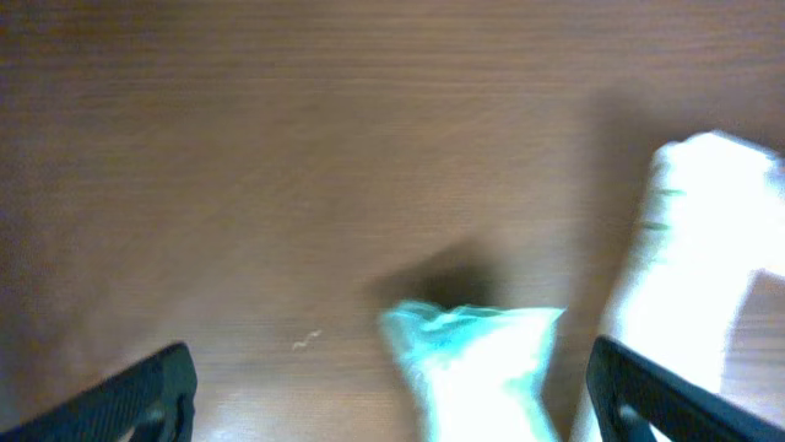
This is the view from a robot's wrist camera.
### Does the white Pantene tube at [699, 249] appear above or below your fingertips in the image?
above

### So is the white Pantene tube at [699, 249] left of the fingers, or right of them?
right

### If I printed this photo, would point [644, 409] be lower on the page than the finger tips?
yes

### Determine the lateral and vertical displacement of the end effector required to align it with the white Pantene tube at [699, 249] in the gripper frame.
15.3 centimetres right and 2.7 centimetres down

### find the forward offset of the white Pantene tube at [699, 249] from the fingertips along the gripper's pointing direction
10.0 centimetres

